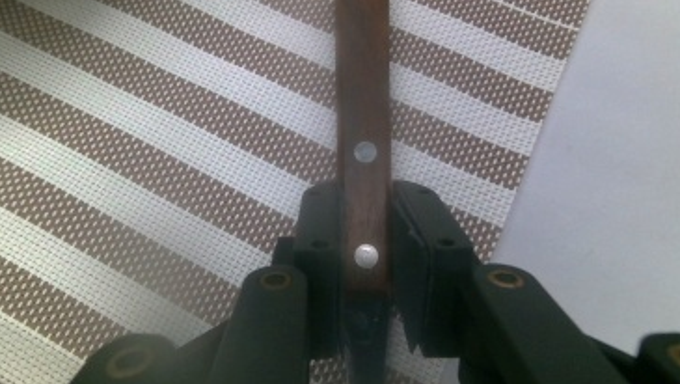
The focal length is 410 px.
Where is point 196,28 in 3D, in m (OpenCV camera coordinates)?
(-0.045, -0.051, 0.124)

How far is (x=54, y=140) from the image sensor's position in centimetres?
11.5

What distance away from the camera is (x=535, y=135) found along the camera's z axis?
0.12 meters

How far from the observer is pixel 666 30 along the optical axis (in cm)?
12.7

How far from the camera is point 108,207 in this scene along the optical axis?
11.0 cm

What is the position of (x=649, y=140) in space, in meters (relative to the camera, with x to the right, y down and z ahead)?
(0.089, -0.015, 0.118)

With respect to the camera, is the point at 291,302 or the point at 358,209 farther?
the point at 358,209

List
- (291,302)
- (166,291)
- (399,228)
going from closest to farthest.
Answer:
(291,302)
(399,228)
(166,291)

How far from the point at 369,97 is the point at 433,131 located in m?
0.03

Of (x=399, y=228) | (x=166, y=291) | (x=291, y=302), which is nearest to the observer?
(x=291, y=302)

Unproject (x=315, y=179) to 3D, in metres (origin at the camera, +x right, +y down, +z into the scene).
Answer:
(-0.007, -0.003, 0.113)

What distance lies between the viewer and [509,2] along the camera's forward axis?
0.13 metres

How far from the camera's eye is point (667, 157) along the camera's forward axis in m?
0.12

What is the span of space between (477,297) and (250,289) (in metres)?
0.04

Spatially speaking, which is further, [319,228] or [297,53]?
[297,53]

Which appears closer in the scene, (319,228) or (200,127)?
(319,228)

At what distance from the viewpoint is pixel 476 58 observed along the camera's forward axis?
0.404 ft

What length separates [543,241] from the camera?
110 millimetres

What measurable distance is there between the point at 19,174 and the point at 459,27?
13.7 cm

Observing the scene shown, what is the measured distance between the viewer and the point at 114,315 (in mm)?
103

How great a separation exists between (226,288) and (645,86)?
0.13m

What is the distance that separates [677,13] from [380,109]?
108 millimetres
